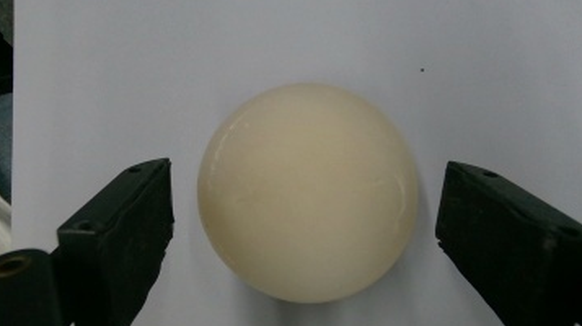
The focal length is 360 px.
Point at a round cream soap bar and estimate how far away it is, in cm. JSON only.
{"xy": [307, 176], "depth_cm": 9.8}
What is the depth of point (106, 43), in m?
0.155
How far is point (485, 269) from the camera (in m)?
0.071
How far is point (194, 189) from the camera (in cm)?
13.9
